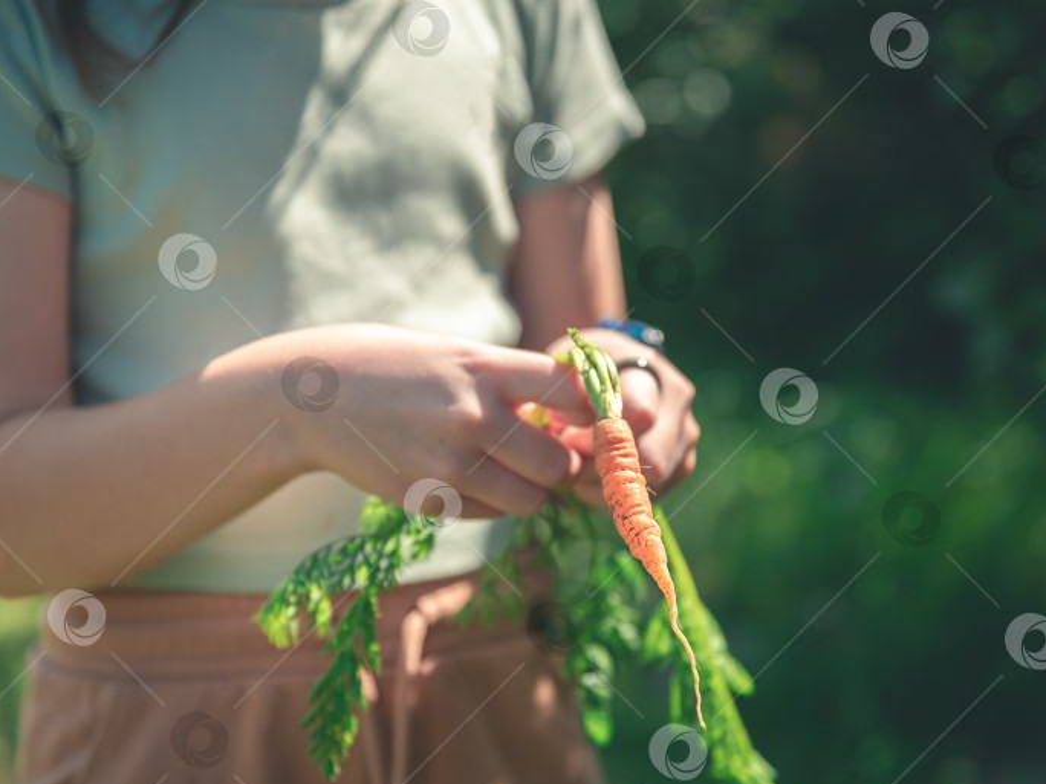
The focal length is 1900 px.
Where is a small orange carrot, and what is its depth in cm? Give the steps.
Position in the image: (627, 483)
Edge pixels: (572, 330), (704, 725)
Span in pixels = sqrt((704 - 572)^2 + (725 - 330)^2) = 416 px
Real span: about 17.5 cm
Distance from the camera = focal length * real span / span in pixels = 1900 * 17.5 / 416 = 79.9 cm
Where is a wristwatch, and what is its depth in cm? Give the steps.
Position in the image: (636, 332)
Edge pixels: (601, 320), (664, 341)
Span in pixels = sqrt((664 - 601)^2 + (341 - 320)^2) = 66 px
Real span: about 3.2 cm
Distance from the camera = focal length * real span / span in pixels = 1900 * 3.2 / 66 = 92.1 cm
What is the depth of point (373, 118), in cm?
87.3
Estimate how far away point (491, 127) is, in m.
0.910
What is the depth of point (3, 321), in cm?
80.1
